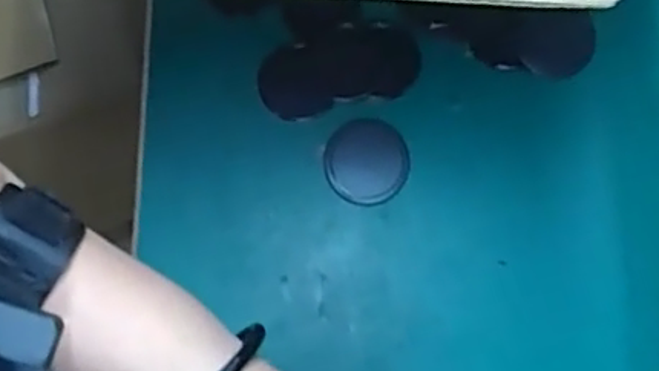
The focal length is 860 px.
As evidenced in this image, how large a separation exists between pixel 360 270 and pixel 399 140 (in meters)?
0.086

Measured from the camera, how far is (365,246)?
526 millimetres

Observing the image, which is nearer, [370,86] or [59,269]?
[59,269]

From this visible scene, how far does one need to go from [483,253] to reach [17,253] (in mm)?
301

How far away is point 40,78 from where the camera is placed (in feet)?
3.672

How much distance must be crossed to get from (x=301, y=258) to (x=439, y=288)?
8.6cm

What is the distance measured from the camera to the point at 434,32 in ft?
1.799

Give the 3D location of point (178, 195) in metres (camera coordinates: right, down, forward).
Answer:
(-0.091, 0.006, 0.518)

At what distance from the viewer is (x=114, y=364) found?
0.319m

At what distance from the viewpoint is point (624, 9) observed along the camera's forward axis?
551mm

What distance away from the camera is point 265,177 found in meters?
0.529

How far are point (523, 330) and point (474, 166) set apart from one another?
105mm

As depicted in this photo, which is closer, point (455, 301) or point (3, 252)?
point (3, 252)

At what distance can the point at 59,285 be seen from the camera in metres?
0.318

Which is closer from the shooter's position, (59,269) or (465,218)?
(59,269)

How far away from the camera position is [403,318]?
20.48 inches

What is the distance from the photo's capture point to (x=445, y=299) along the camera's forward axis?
52.3 centimetres

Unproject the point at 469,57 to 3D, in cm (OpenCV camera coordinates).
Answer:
(8.9, -8.2, 55.0)

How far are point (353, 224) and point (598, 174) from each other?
0.511ft

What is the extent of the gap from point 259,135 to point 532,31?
0.185 metres

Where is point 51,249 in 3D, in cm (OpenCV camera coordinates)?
(-10.2, 2.3, 31.5)
